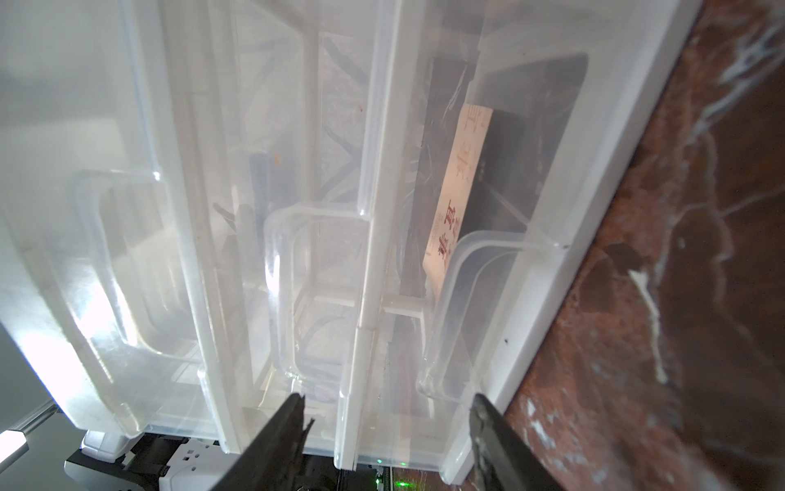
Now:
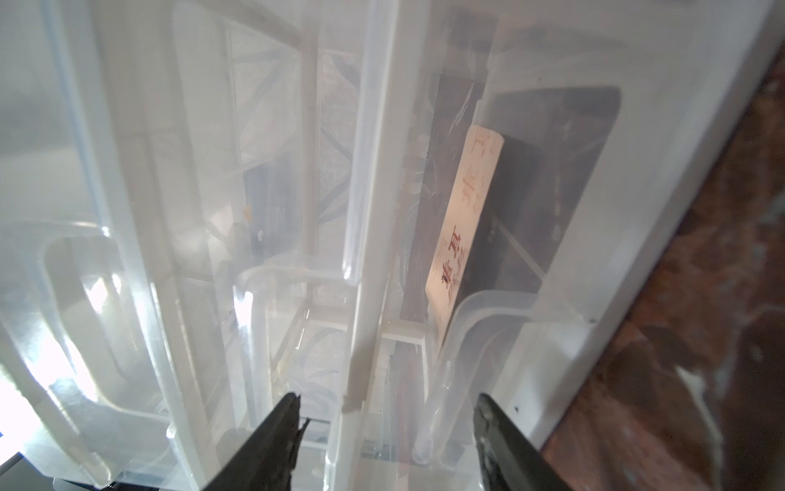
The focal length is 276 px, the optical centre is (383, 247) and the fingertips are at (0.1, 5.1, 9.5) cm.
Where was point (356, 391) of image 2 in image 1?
[368, 323]
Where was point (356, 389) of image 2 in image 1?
[369, 321]
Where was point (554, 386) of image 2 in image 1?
[537, 312]
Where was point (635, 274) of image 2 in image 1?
[598, 202]
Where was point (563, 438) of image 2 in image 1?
[545, 357]
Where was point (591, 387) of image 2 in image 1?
[567, 308]
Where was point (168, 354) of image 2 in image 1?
[204, 293]
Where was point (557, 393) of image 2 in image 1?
[539, 316]
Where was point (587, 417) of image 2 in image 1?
[564, 333]
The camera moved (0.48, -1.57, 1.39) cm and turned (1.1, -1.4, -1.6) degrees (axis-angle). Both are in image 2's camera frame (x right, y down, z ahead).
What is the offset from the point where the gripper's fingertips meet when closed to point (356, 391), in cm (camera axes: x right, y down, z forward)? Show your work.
Match in image 1: (368, 323)
Lens distortion: small
Corrected for the turn = (368, 323) rotated by (-1.1, 1.4, 1.6) degrees = (372, 328)
Disparity in y = 328 - 391 = -63 px
Pixels from centre = 328 - 247 = 81 px
Depth = (focal length × move down - pixels from centre × move ahead) / disparity = (276 × (-1.57) - 81 × 1.39) / (-63) = (-433.32 - 112.59) / (-63) = -545.91 / (-63) = 8.7 cm
Right of the camera ≈ -0.8 cm
Down from the camera ≈ 4.2 cm
From the fingertips = (right, down, depth) - fingertips = (-0.8, 4.2, 8.7) - (0.1, 5.1, 9.5) = (-0.9, -0.9, -0.8) cm
Between the fingers? maybe
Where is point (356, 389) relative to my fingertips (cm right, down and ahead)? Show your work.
Match in image 1: (369, 321)
Lens distortion: small
Corrected for the turn = (369, 321) rotated by (-1.1, 1.4, 1.6) degrees = (374, 326)
Disparity in y = 326 - 389 = -63 px
Pixels from centre = 326 - 247 = 79 px
Depth = (focal length × move down - pixels from centre × move ahead) / disparity = (276 × (-1.57) - 79 × 1.39) / (-63) = (-433.32 - 109.81) / (-63) = -543.13 / (-63) = 8.6 cm
Right of the camera ≈ -0.8 cm
Down from the camera ≈ 4.1 cm
From the fingertips = (right, down, depth) - fingertips = (-0.8, 4.1, 8.6) - (0.1, 5.1, 9.5) = (-0.9, -1.0, -0.9) cm
Between the fingers? maybe
